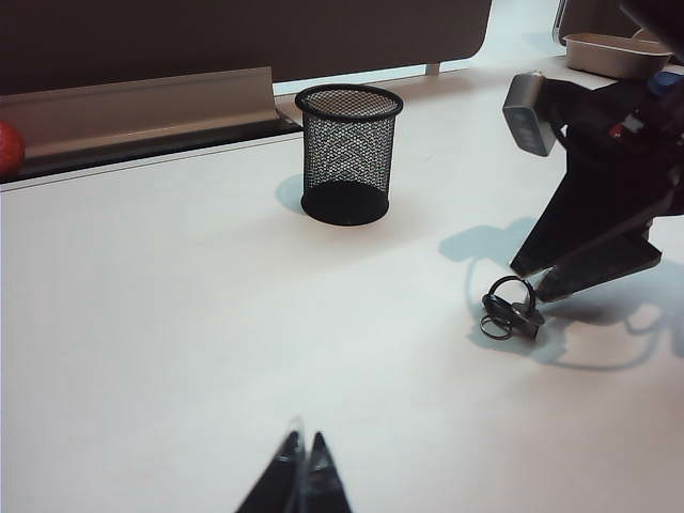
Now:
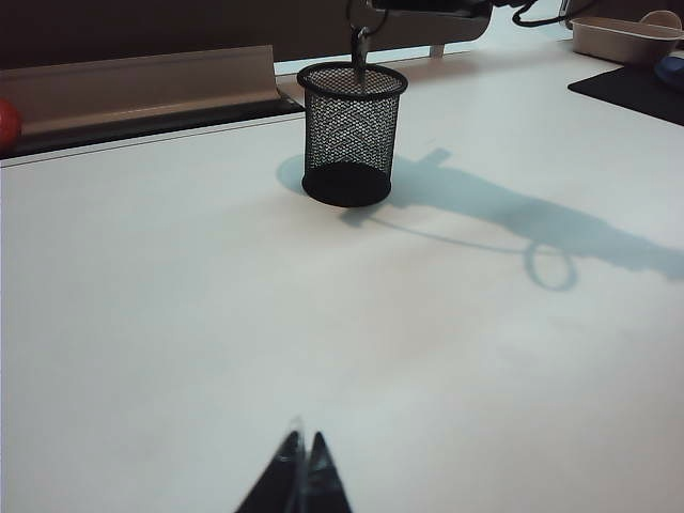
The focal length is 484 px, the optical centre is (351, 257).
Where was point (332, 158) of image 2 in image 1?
[331, 177]
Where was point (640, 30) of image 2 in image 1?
[633, 46]
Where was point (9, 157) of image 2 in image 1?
[10, 181]
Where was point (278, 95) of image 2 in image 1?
[277, 115]
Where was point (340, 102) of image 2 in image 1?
[337, 123]
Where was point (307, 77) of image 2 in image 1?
[305, 100]
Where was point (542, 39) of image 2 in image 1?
[534, 55]
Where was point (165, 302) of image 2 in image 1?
[164, 324]
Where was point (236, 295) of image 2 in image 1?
[236, 316]
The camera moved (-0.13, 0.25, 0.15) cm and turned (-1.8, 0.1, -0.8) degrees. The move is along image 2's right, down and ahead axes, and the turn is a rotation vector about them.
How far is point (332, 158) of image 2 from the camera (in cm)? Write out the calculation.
In image 1: (331, 177)
Lens distortion: small
Without the rotation = (331, 177) rotated by (1.8, -0.1, 0.8) degrees = (331, 161)
Disparity in y = 161 - 158 = 3 px, too small to triangulate
Estimated depth ~ 40.9 cm
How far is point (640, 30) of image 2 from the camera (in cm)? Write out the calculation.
In image 1: (633, 46)
Lens distortion: small
Without the rotation = (633, 46) rotated by (1.8, -0.1, 0.8) degrees = (639, 32)
Disparity in y = 32 - 30 = 2 px, too small to triangulate
Estimated depth ~ 88.8 cm
